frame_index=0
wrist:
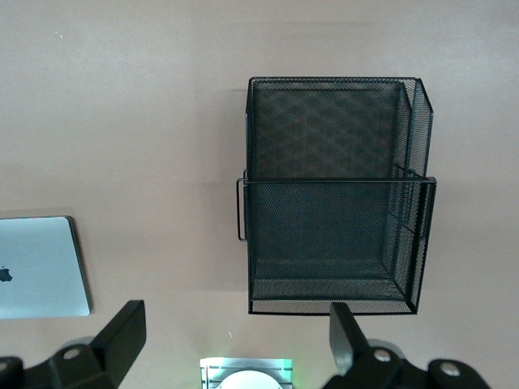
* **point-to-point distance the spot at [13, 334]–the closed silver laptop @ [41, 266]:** 19.1 cm.
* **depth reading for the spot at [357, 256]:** 58.9 cm.
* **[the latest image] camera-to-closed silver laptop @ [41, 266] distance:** 60.1 cm.
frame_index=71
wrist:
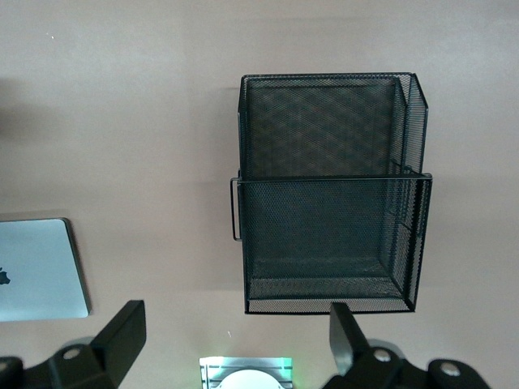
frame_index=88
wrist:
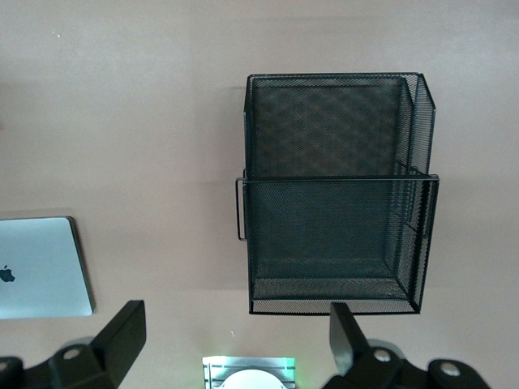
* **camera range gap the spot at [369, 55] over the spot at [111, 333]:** 37.3 cm.
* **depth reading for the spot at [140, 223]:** 58.4 cm.
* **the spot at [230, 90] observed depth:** 51.3 cm.
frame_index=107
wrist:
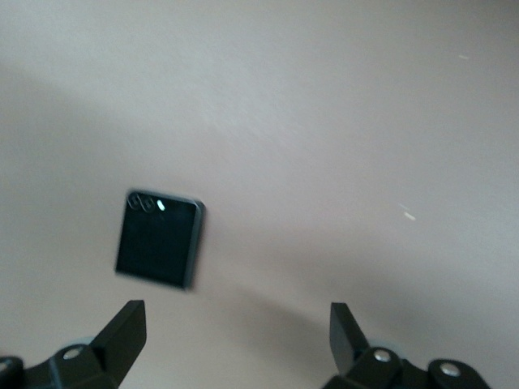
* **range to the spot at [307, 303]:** 27.6 cm.
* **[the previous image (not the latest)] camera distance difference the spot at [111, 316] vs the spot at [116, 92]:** 12.5 cm.
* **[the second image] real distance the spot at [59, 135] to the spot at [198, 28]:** 30.3 cm.
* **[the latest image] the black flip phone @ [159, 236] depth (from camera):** 29.0 cm.
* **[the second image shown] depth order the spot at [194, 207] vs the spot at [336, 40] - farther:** The spot at [194, 207].
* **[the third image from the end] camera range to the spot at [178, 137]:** 53.7 cm.
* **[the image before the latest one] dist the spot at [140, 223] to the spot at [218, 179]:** 17.3 cm.
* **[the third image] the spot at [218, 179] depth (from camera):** 55.5 cm.
